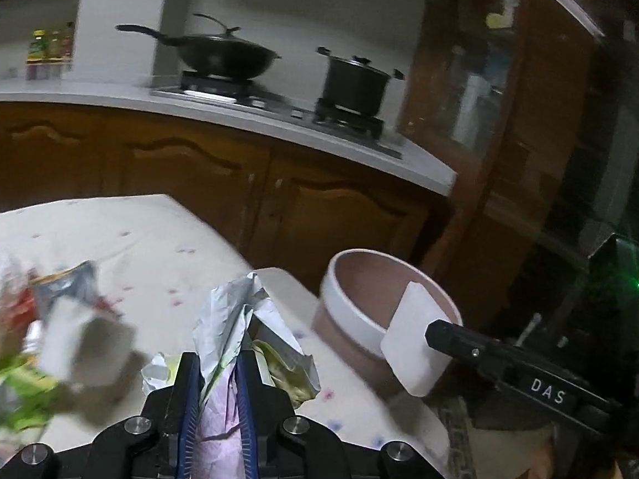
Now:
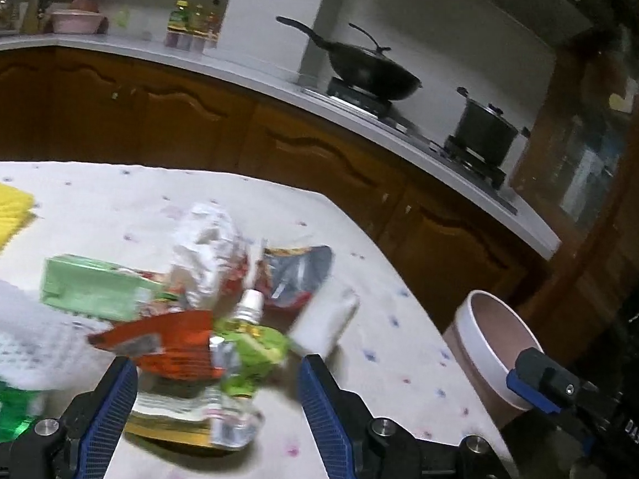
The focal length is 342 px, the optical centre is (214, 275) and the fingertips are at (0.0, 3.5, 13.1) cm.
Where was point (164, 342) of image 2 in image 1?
out of view
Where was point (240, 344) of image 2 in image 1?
[11, 379]
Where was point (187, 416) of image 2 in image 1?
out of view
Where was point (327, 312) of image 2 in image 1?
[61, 334]
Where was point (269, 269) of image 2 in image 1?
[39, 298]
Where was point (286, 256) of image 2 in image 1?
[54, 281]
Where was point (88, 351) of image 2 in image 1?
out of view
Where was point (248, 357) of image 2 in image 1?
[23, 390]
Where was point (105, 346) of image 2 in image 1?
out of view
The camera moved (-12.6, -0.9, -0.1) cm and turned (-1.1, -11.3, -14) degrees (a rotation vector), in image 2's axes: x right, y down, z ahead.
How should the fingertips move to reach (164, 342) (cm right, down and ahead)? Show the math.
Match in image 1: out of view, so can't triangulate
Estimated depth ≈ 18.5 cm
Right of the camera = (x - centre x) × depth / focal length = (164 - 214) × 18.5 / 342 = -2.7 cm
Down from the camera = (y - centre y) × depth / focal length = (342 - 275) × 18.5 / 342 = 3.6 cm
From the fingertips = (right, down, depth) - fingertips = (-2.7, 3.6, 18.5) - (0.0, 3.5, 13.1) = (-2.7, 0.1, 5.4) cm
Is that point where the fingertips would close? no
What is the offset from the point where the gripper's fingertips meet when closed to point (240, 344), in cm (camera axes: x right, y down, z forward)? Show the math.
Match in image 1: (11, 379)
Lens distortion: too large to triangulate
Estimated depth ≈ 22.2 cm
Right of the camera = (x - centre x) × depth / focal length = (240 - 214) × 22.2 / 342 = 1.7 cm
Down from the camera = (y - centre y) × depth / focal length = (344 - 275) × 22.2 / 342 = 4.5 cm
From the fingertips = (right, down, depth) - fingertips = (1.7, 4.5, 22.2) - (0.0, 3.5, 13.1) = (1.7, 1.0, 9.1) cm
Is that point where the fingertips would close? no
